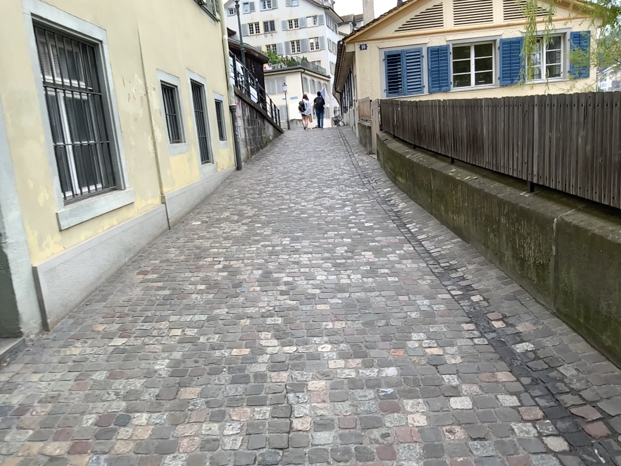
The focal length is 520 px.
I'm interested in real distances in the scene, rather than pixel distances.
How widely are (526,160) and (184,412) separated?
2.76 meters

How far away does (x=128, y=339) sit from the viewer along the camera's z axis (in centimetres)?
326

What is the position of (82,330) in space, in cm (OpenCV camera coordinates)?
(-148, 64, 343)

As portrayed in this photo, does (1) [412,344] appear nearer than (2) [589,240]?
No

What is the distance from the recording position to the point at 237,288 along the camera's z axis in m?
4.06

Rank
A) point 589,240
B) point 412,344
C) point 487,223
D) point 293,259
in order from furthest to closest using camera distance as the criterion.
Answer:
1. point 293,259
2. point 487,223
3. point 412,344
4. point 589,240

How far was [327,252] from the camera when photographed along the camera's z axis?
492cm

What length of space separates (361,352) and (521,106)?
2.05 m

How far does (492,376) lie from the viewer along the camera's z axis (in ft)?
8.64

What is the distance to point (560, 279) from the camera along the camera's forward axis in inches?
120

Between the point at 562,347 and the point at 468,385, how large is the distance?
66 cm

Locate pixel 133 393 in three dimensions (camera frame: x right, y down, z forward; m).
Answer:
(-0.88, 0.82, 2.65)

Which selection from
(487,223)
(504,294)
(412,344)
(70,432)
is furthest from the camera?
(487,223)

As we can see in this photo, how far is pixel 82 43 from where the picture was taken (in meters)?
4.76

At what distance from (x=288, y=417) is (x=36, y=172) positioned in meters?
2.38

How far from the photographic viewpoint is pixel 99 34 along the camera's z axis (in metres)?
4.91

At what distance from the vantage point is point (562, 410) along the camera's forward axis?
2318 millimetres

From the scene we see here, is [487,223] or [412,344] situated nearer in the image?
[412,344]

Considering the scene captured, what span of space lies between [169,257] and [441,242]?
8.62 feet

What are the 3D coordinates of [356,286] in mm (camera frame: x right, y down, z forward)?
(397, 411, 3994)

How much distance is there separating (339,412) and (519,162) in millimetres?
2329

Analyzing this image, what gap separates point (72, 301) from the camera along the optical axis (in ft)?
12.3

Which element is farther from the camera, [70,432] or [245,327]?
[245,327]
